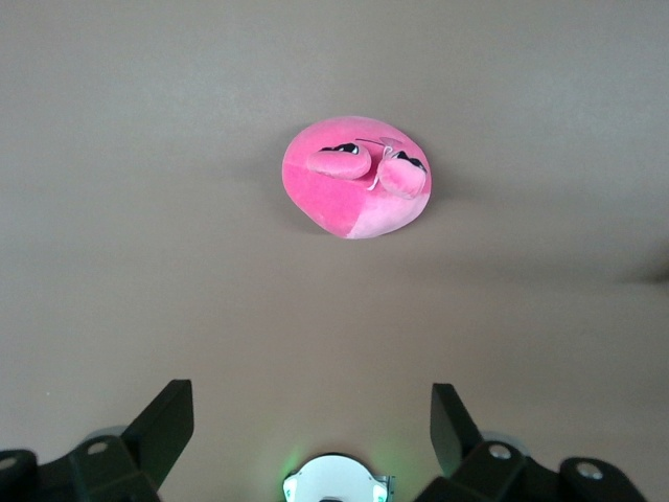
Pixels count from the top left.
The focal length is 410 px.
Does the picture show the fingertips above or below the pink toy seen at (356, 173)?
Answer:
below
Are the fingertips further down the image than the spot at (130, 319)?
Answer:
yes
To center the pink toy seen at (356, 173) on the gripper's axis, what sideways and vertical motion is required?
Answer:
2.8 cm right / 12.1 cm up
